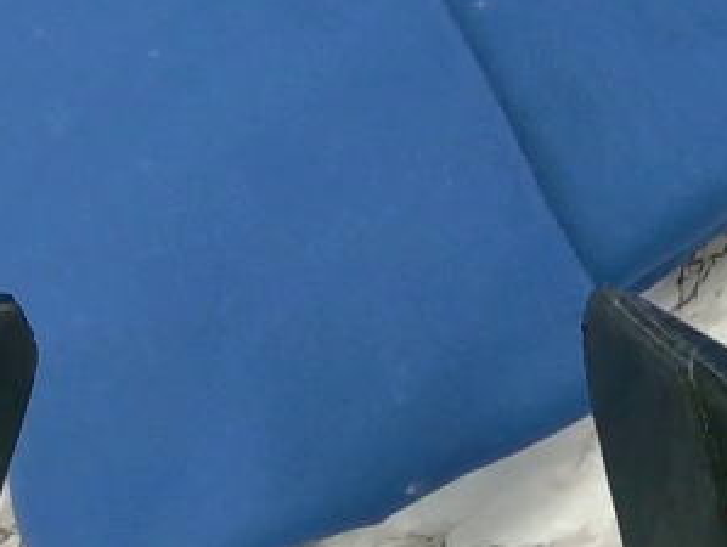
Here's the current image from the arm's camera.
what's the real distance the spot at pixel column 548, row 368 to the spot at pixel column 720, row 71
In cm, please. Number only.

8.1

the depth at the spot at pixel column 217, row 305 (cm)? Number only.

23.1

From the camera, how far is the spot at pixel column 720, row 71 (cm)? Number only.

21.7

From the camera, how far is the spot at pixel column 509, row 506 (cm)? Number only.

27.2

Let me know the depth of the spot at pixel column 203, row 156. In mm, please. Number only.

238

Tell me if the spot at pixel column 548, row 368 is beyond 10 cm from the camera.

yep

